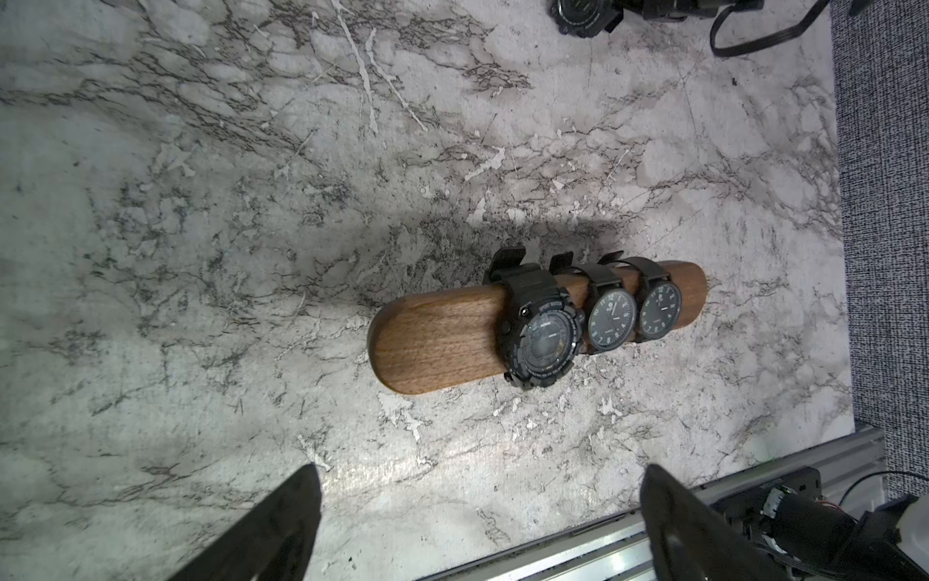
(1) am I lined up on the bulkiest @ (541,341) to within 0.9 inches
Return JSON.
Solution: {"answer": false}
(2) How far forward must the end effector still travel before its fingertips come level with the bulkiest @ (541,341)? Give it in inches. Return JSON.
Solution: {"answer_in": 3.4}
